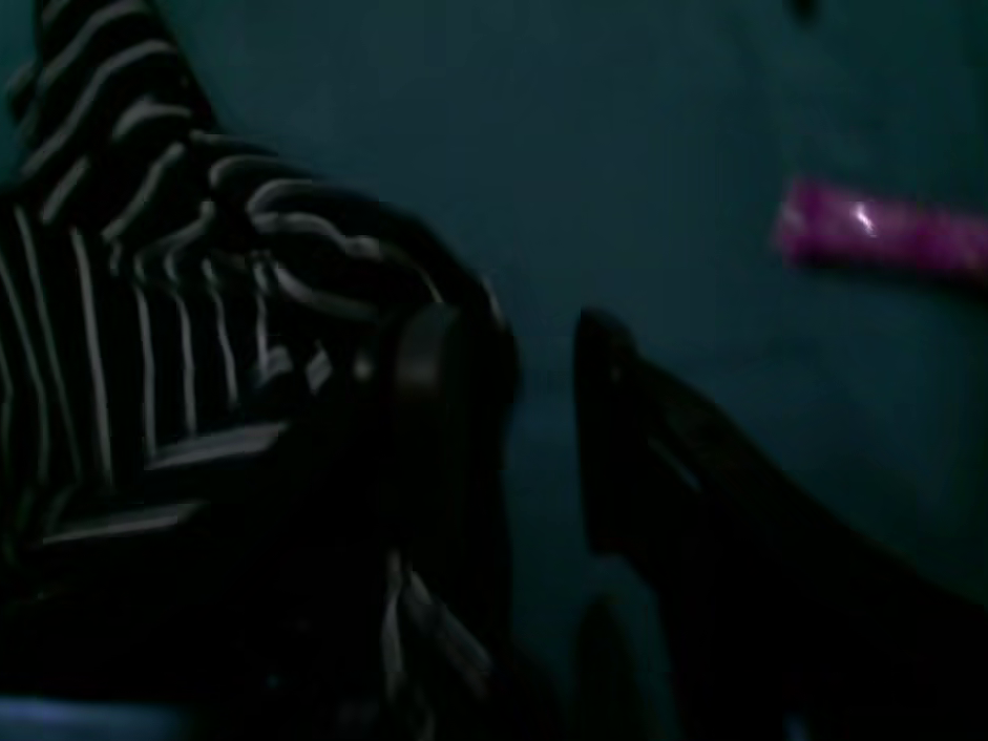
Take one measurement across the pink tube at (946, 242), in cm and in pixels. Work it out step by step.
Physical size ≈ 2.1 cm
Endpoints: (942, 279), (950, 213)
Apparent size = √((950 - 942)² + (279 - 213)²) = 66 px
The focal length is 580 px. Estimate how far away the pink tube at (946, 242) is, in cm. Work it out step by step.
Depth = focal length × physical size / apparent size = 580 × 2.1 / 66 = 18.5 cm
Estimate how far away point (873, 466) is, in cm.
18.5
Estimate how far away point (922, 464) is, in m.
0.18
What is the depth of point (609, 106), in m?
0.22
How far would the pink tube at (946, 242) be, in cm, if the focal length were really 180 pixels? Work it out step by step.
Depth = focal length × physical size / apparent size = 180 × 2.1 / 66 = 5.7 cm
